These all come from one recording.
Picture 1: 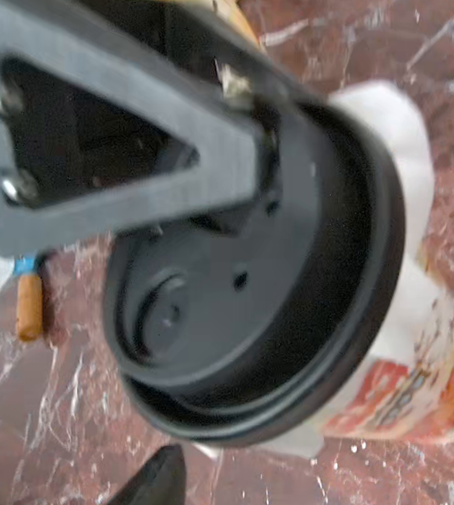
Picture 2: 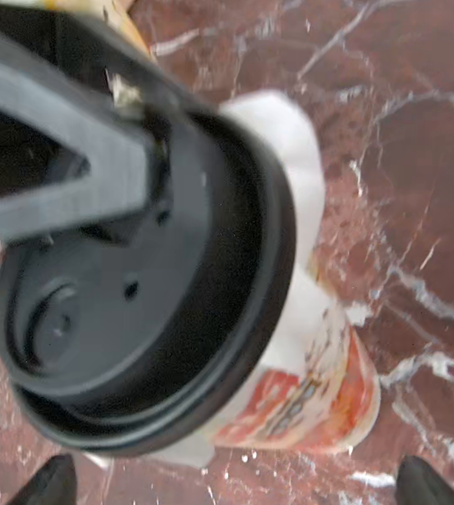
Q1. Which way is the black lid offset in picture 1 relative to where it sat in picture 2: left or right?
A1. right

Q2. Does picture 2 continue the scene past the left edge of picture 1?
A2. no

